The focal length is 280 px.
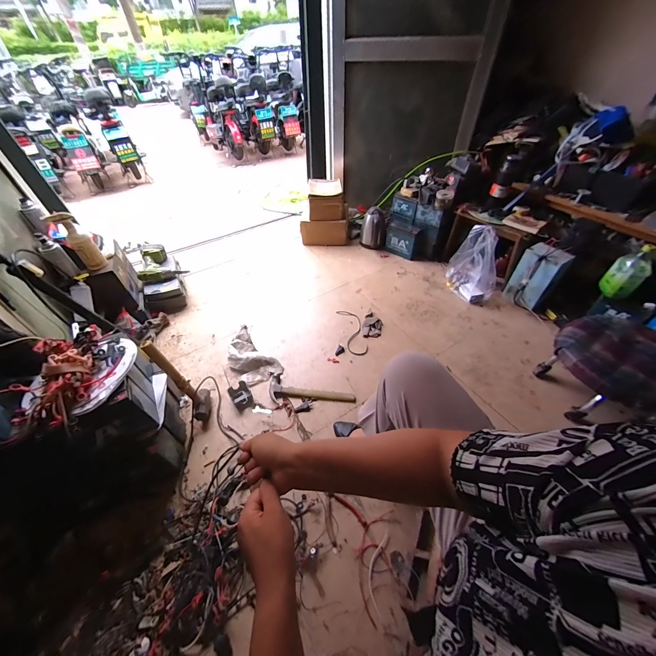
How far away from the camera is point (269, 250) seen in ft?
5.962

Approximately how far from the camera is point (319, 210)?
1640 mm

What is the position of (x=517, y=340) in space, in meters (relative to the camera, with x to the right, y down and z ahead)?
(0.849, 0.054, 1.251)

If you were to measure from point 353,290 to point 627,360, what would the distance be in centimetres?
102.5

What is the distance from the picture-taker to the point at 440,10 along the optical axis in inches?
47.85

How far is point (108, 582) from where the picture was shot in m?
0.695

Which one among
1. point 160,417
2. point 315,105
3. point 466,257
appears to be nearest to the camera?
point 160,417

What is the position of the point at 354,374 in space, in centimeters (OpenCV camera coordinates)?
(10.5, 18.5, 112.1)

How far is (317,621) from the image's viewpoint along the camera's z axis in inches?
25.52

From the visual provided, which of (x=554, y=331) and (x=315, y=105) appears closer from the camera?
(x=554, y=331)

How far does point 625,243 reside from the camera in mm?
1213

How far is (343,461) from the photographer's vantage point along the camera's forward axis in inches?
14.54

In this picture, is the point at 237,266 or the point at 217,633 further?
the point at 237,266

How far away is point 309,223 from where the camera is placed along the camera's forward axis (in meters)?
1.689

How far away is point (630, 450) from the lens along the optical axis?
17.9cm

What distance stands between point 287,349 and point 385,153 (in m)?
1.360

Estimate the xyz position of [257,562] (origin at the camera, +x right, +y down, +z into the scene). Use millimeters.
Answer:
(-79, 265, 317)

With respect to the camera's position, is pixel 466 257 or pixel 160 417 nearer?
pixel 160 417

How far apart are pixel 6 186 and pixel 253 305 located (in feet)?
3.198

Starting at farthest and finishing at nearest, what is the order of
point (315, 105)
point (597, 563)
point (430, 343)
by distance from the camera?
1. point (315, 105)
2. point (430, 343)
3. point (597, 563)

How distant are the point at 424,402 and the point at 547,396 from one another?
0.836 meters

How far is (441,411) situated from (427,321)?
86.8 centimetres

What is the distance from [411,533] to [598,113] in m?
1.867
